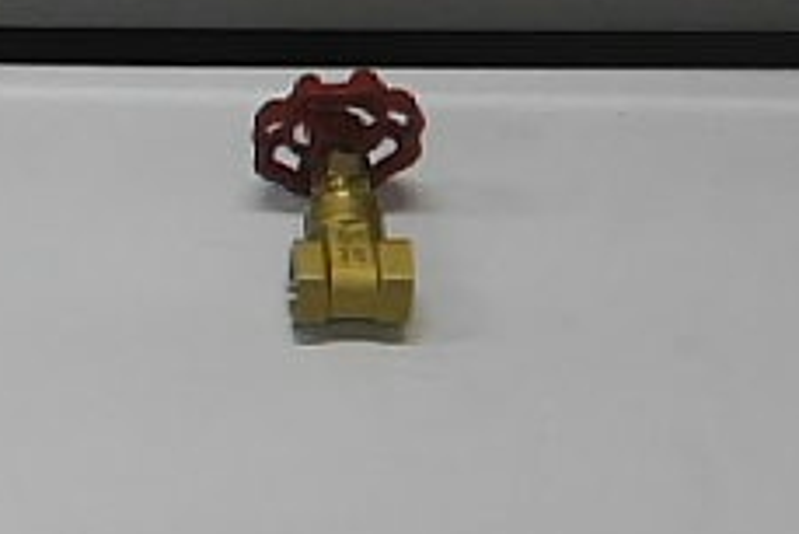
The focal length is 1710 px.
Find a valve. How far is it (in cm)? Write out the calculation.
Pixel: (336, 141)
Edges: (336, 82), (347, 337)
Size in the image = √((347 − 336)² + (337 − 82)²) = 255 px
Real size ≈ 7.3 cm
Depth = focal length × real size / size in the image = 1710 × 7.3 / 255 = 49.0 cm
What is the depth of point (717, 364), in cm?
48.7
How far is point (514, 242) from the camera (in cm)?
51.9
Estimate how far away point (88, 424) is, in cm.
46.6
